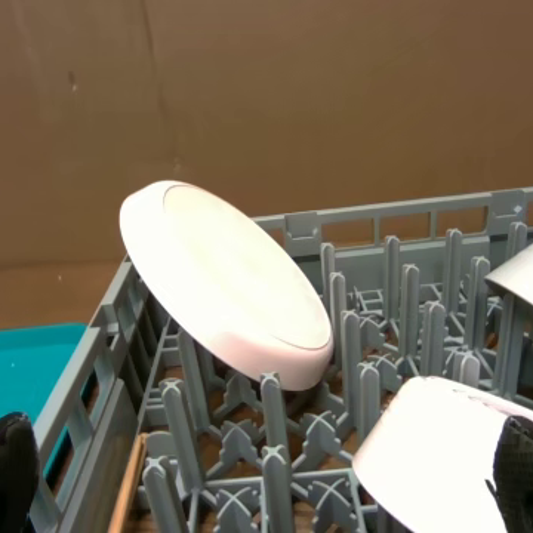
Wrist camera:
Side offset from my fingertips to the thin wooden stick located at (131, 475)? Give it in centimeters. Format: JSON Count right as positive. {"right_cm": -8.3}
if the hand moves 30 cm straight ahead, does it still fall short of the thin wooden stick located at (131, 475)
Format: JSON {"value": false}
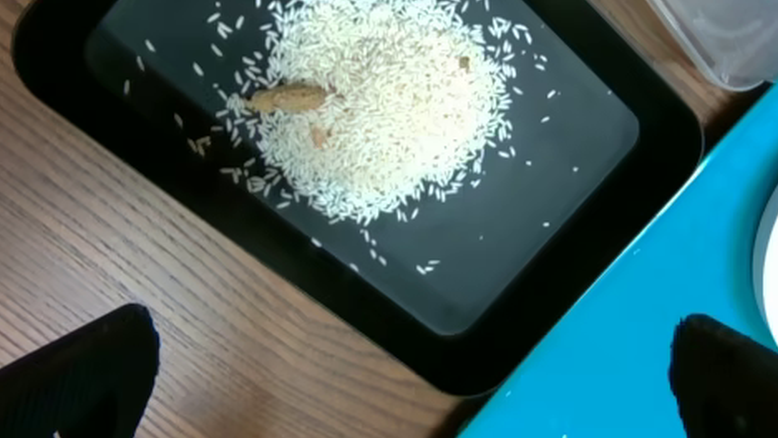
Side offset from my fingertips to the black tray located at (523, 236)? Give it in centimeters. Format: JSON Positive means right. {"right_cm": 6.0}
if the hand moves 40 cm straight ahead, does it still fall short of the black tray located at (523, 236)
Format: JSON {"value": false}
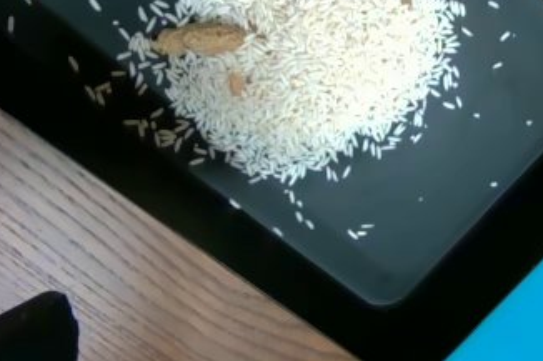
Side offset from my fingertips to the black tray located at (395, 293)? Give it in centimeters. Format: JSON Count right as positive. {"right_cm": 3.1}
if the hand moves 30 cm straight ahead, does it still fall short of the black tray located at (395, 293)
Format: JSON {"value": false}
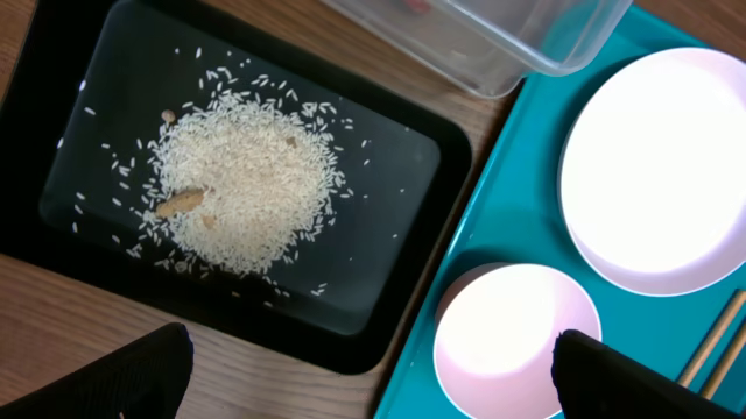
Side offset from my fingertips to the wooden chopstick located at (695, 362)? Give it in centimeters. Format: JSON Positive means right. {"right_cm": 28.0}
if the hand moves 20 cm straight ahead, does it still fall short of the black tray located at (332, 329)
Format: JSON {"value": false}
